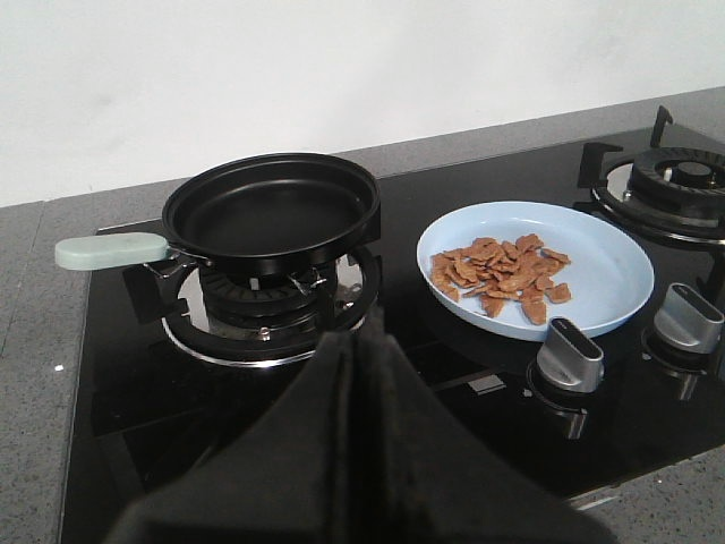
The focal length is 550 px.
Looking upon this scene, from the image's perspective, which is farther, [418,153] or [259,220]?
[418,153]

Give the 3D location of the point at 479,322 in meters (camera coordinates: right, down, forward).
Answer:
(0.084, 0.055, 0.401)

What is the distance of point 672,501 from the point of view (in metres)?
0.31

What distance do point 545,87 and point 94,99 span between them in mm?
574

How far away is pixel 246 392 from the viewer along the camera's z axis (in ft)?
1.24

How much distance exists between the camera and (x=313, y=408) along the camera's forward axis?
0.09 meters

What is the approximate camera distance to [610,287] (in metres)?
0.45

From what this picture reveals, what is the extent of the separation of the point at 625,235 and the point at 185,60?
0.48 m

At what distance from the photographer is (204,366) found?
1.313 ft

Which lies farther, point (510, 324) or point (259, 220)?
point (259, 220)

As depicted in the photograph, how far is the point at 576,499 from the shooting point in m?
0.31

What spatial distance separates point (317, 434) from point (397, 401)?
0.050ft

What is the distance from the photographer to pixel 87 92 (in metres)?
0.59

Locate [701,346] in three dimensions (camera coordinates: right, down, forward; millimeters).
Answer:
(225, 66, 372)

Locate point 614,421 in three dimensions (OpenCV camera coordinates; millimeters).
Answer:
(156, 108, 347)

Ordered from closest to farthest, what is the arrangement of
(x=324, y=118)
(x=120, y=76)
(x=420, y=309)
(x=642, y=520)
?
(x=642, y=520) → (x=420, y=309) → (x=120, y=76) → (x=324, y=118)

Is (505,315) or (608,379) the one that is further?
(505,315)

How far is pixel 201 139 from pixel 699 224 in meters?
0.53

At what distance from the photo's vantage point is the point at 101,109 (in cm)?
60.2

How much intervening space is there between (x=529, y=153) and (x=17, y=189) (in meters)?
0.59

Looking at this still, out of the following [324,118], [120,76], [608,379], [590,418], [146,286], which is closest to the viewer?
[590,418]

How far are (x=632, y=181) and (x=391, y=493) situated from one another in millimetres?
579

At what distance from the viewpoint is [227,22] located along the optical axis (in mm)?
597
